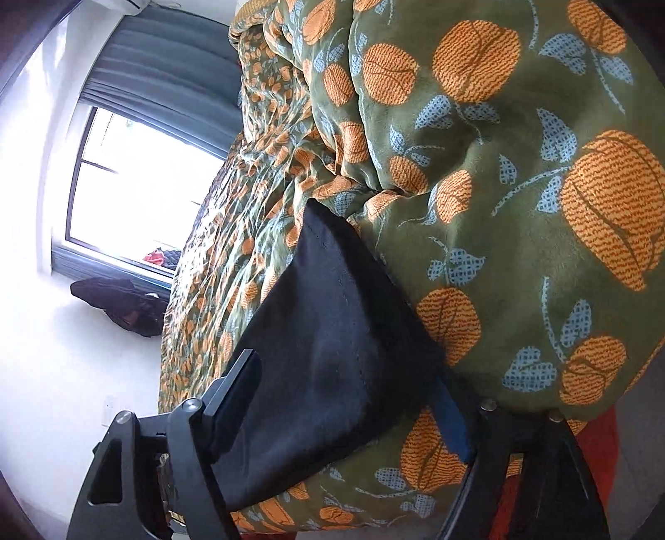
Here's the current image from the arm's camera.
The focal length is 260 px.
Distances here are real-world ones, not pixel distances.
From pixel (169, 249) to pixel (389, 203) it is 388.8cm.
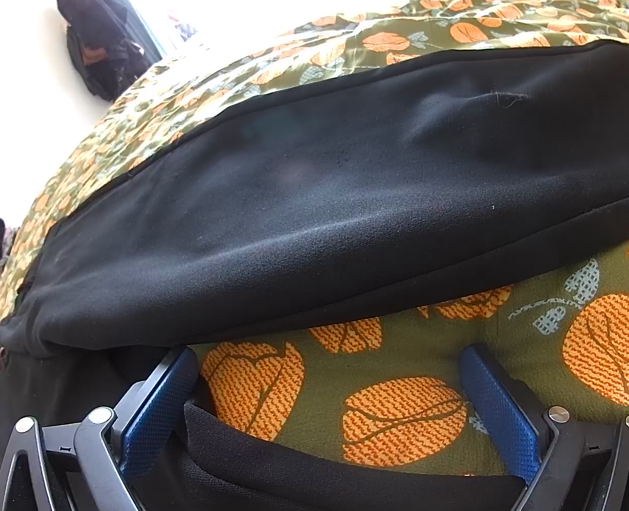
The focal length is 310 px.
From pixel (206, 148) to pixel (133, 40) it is 249.2cm.
